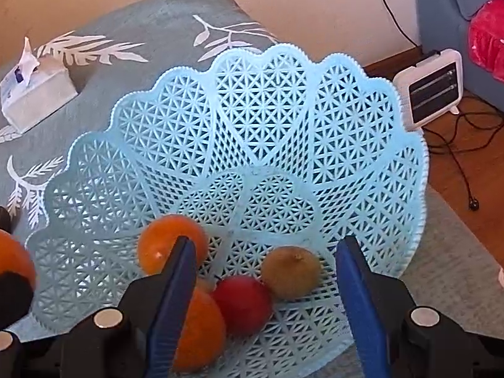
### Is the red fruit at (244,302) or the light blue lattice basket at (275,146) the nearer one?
The red fruit.

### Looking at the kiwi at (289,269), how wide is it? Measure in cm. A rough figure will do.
3 centimeters.

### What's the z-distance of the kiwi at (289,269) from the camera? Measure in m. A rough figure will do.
0.17 meters.

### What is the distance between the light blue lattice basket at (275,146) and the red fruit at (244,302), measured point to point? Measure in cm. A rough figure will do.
11 centimeters.

